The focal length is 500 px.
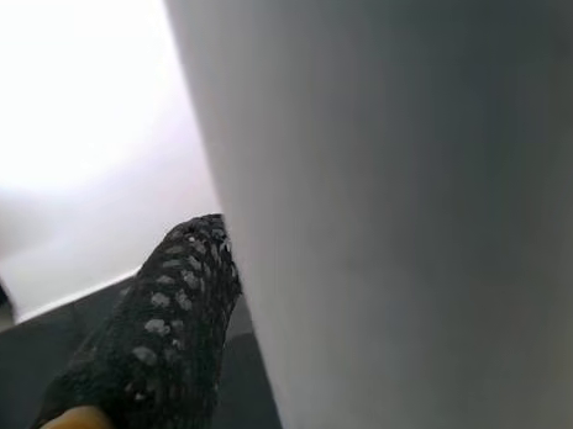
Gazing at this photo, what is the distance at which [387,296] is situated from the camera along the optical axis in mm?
53

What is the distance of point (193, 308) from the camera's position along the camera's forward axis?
70 millimetres

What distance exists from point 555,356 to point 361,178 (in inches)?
1.22

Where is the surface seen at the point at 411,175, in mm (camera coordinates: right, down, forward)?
(12, -4, 47)

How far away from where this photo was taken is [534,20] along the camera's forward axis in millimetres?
41

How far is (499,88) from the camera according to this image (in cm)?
4.3

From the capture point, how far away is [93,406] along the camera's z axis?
5.9 centimetres

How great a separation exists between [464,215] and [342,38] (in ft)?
0.066

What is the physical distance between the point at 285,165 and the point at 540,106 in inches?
0.97

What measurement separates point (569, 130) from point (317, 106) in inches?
0.91

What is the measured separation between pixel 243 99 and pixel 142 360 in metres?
0.033

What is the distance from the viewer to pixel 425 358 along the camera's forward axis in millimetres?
55

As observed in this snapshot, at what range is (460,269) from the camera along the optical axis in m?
0.050

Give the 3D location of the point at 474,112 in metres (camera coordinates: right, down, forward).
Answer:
(0.017, -0.009, 0.044)

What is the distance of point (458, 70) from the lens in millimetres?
43

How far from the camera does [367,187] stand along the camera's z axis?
0.048m

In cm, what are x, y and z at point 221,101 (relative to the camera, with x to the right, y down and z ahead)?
(-0.7, -1.2, 5.4)

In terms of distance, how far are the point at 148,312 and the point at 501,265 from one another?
43 millimetres
